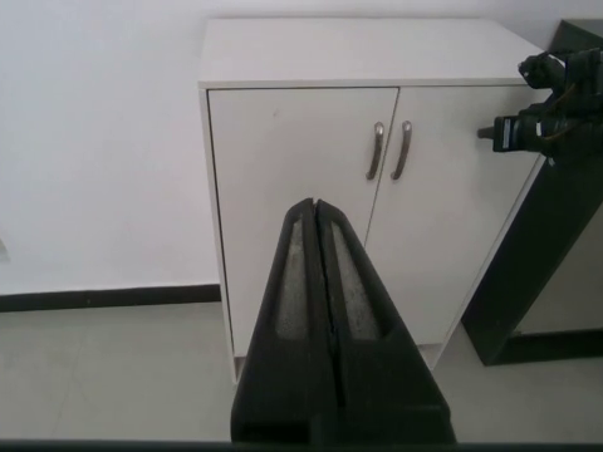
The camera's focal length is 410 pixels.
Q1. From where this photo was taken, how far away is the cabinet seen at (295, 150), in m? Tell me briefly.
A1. 0.544 meters or so.

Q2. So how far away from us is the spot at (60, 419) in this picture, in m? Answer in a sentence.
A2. Its depth is about 0.890 meters.

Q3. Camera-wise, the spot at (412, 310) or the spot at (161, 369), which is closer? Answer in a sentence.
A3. It's the spot at (412, 310).

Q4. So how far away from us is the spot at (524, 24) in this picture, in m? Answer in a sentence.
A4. I'd estimate 0.766 meters.

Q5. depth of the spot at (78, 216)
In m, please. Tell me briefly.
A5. Approximately 0.896 meters.

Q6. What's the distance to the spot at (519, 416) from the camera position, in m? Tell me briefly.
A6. About 1.000 meters.

